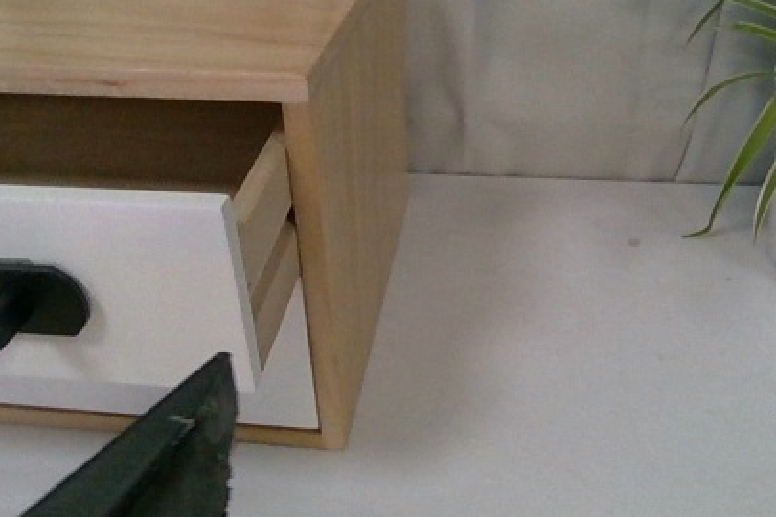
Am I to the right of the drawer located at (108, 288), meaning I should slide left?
Yes
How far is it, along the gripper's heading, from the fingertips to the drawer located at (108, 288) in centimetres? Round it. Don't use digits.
Thirteen centimetres
